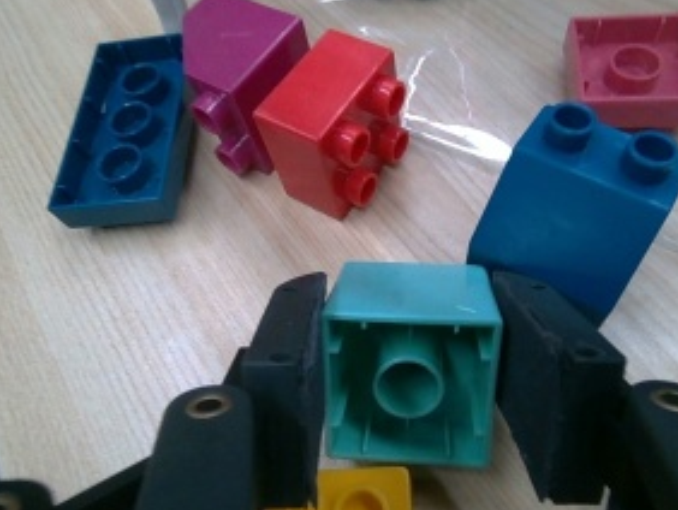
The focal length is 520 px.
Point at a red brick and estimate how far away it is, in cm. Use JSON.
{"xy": [332, 121], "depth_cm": 11.4}
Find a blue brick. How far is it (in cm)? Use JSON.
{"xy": [575, 210], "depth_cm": 10.2}
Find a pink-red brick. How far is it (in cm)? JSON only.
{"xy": [640, 70], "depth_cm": 13.6}
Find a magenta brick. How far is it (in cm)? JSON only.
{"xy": [236, 46], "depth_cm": 12.9}
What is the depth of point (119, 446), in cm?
11.9
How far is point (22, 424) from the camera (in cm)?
12.5
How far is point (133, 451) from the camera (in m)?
0.12
